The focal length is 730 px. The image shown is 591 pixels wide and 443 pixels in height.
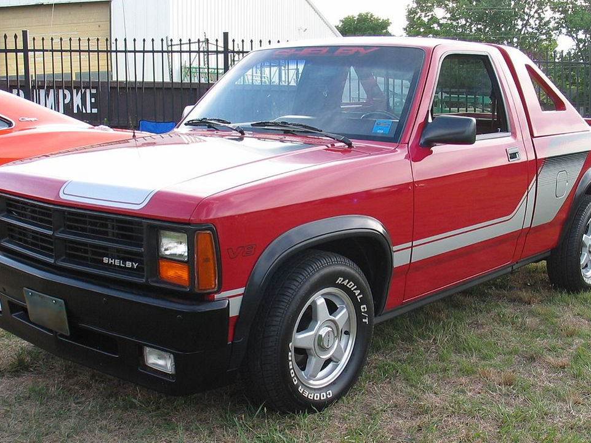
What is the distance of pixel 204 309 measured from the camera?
108 inches

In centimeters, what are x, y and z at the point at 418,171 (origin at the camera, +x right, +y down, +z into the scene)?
(62, -25, 364)

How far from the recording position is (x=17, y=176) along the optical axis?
336 cm

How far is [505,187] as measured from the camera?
4215mm

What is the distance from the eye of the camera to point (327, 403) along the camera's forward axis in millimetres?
3334

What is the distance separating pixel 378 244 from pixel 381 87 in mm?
931

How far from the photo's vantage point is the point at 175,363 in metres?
2.86

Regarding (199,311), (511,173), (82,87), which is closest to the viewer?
(199,311)

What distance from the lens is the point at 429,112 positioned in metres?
3.86

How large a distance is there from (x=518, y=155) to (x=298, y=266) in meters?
1.88

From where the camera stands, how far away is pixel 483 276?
14.3ft

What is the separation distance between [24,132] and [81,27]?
1465 cm

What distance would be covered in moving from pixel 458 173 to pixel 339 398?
135cm

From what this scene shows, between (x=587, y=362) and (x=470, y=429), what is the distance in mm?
1137

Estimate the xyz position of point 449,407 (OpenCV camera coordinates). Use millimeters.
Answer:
(724, 878, 3423)

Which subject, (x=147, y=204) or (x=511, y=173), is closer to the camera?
(x=147, y=204)

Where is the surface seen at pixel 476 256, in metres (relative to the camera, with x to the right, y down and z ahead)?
(1.04, 0.20, 4.19)

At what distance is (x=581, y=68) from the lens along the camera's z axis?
11.7 meters

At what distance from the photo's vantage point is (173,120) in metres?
11.3

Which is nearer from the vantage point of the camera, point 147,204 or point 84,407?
point 147,204

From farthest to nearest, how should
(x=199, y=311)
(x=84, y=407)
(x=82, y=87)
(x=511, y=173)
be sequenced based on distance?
1. (x=82, y=87)
2. (x=511, y=173)
3. (x=84, y=407)
4. (x=199, y=311)

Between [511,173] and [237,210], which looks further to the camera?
[511,173]

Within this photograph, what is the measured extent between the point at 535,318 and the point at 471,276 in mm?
873
